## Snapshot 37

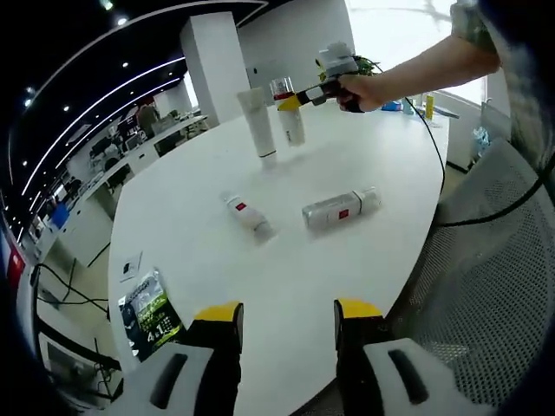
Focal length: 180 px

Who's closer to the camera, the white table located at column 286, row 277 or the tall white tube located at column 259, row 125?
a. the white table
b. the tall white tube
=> a
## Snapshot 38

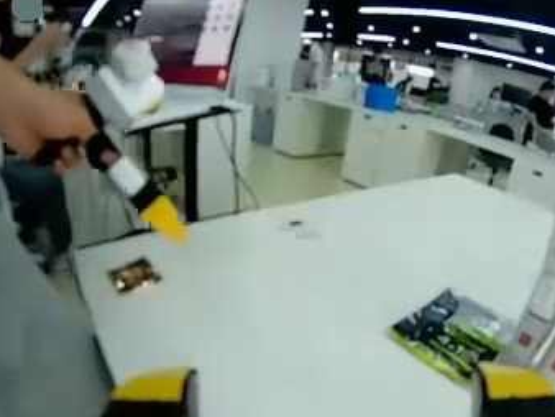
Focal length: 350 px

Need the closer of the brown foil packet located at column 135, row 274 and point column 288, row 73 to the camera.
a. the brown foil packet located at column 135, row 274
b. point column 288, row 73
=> a
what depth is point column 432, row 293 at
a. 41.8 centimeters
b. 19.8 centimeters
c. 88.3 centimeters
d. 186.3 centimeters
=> a
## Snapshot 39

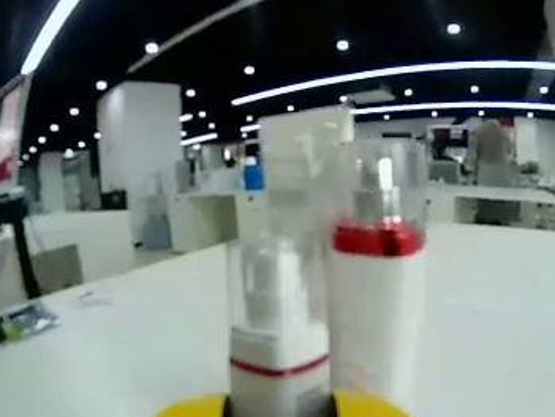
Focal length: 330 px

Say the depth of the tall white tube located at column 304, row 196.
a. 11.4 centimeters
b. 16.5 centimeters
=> b
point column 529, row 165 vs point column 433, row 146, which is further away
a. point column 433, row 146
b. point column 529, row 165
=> a
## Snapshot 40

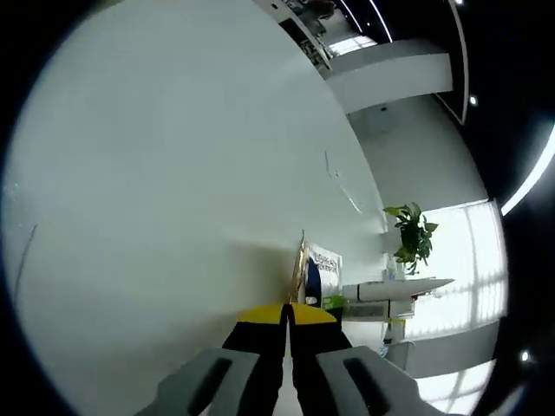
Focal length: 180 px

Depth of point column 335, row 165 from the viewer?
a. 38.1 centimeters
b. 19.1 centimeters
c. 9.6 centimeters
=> a
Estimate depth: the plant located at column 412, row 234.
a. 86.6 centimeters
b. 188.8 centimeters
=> a
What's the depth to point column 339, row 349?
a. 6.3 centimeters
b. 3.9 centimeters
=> a
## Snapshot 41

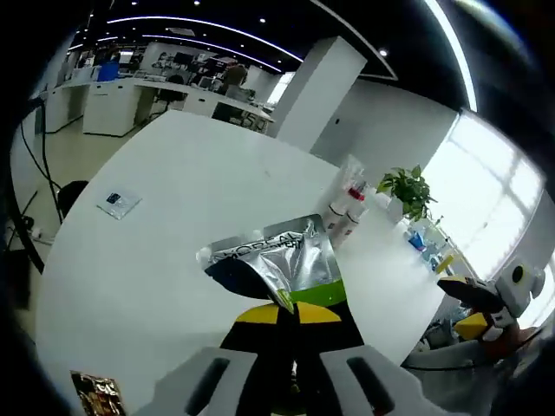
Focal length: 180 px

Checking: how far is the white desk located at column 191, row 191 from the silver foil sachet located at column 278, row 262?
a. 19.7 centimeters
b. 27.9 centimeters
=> b
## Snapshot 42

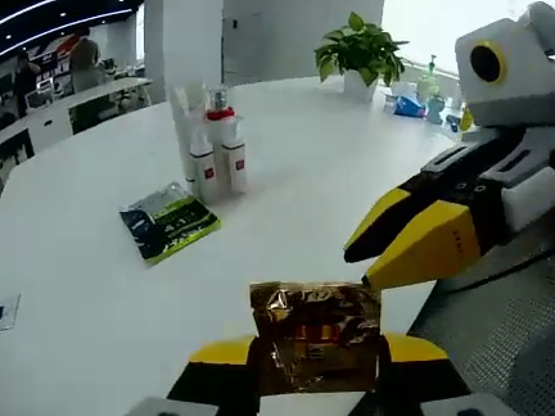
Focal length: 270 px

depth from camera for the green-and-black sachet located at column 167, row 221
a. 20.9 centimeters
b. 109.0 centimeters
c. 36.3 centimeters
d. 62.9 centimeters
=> c
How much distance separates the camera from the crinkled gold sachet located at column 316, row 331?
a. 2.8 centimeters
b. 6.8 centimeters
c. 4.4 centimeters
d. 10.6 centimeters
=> d
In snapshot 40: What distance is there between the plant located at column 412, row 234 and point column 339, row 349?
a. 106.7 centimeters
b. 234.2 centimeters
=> a
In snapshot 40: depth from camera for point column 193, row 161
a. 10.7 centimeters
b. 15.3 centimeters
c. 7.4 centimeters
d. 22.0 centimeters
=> a
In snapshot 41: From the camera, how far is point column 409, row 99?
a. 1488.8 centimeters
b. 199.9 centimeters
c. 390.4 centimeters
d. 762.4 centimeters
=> b
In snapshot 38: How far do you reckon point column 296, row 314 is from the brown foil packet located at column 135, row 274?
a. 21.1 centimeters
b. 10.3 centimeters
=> a
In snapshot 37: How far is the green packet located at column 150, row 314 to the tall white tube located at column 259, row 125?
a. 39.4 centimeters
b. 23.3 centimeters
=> a
